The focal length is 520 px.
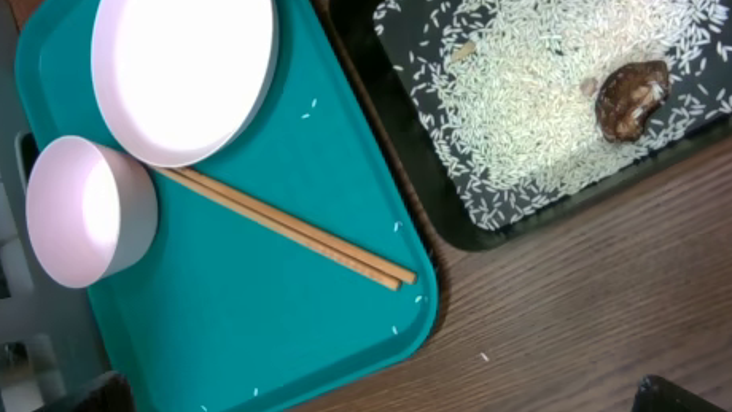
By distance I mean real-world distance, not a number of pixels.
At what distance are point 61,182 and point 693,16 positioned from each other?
1.535ft

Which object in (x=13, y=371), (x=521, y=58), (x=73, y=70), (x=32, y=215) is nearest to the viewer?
(x=521, y=58)

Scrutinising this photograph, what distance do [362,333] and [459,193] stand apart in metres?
0.116

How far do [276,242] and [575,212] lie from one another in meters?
0.206

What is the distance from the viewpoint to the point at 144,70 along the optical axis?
431 mm

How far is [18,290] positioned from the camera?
42.4 cm

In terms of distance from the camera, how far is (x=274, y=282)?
38.0 cm

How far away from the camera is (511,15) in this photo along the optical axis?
11.76 inches

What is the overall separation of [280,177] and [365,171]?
0.224 ft

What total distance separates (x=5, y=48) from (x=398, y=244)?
445 millimetres

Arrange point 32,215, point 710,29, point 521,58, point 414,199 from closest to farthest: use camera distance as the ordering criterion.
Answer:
1. point 710,29
2. point 521,58
3. point 414,199
4. point 32,215

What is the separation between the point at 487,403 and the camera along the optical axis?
31.2cm

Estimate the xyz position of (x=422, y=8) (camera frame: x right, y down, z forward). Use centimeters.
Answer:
(3.6, -12.4, 32.5)

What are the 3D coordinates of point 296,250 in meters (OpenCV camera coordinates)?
(-0.049, 0.032, 0.371)

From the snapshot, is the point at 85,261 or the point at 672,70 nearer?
the point at 672,70

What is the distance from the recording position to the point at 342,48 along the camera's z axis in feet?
1.148

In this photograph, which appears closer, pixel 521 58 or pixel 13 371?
pixel 521 58

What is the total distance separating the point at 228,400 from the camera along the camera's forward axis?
40.3cm

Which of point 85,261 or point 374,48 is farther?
point 85,261

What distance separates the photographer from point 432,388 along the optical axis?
329 millimetres

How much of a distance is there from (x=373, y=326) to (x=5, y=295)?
0.987ft

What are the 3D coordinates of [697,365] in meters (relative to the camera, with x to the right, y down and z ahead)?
(0.172, 0.083, 0.260)

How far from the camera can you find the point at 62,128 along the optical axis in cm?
49.2
